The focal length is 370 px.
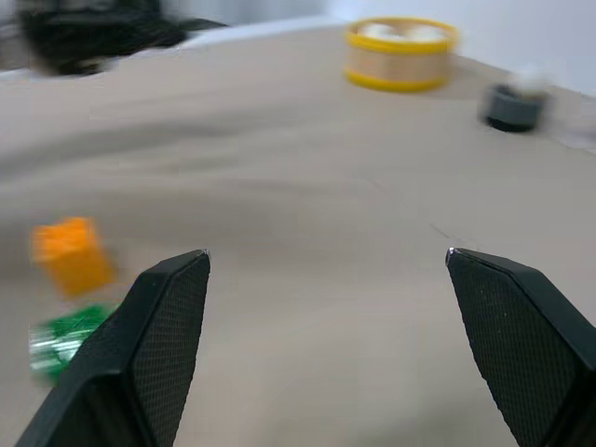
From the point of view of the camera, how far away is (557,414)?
61 mm

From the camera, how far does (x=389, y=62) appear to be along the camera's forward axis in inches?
20.03

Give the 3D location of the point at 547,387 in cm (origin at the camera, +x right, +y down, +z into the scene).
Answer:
(4.4, 2.8, 6.2)

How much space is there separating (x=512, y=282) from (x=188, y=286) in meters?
0.068

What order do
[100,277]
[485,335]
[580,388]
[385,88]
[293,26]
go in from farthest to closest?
[293,26] → [385,88] → [100,277] → [485,335] → [580,388]

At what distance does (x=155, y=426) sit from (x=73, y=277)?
7.79 inches

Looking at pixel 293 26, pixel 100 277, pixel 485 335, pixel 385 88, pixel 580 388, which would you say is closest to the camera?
pixel 580 388

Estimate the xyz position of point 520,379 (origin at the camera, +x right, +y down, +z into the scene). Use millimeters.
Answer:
(43, 30, 69)

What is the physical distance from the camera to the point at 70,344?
182mm

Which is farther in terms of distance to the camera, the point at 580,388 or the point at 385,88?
the point at 385,88

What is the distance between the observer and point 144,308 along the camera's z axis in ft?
0.216

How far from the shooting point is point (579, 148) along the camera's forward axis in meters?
0.369

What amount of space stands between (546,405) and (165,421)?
6.7cm

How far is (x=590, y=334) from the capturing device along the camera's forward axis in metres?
0.060

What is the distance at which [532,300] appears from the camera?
68 mm

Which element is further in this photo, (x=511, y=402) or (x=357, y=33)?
(x=357, y=33)

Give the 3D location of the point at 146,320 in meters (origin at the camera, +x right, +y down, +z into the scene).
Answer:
(-0.025, 0.017, 0.063)

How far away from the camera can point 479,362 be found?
0.086m

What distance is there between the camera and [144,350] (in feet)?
0.199

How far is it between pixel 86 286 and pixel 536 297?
0.243m

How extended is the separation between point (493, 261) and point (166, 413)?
0.243 feet

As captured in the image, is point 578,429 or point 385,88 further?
point 385,88
